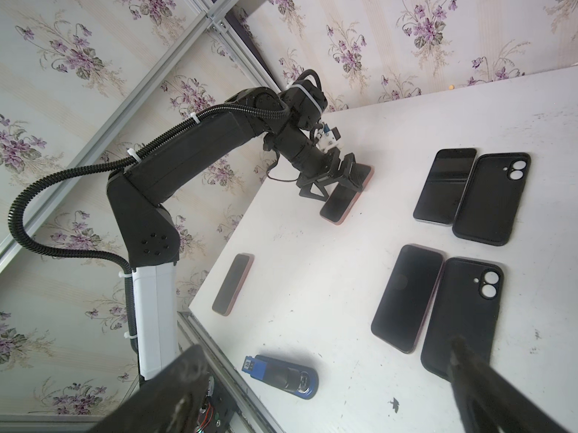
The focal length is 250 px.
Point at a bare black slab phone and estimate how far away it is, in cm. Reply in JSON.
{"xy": [403, 307], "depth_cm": 37.7}
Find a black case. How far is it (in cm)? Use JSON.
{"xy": [487, 211], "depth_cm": 38.0}
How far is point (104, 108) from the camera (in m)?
0.601
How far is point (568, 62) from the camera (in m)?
0.451
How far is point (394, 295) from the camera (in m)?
0.394
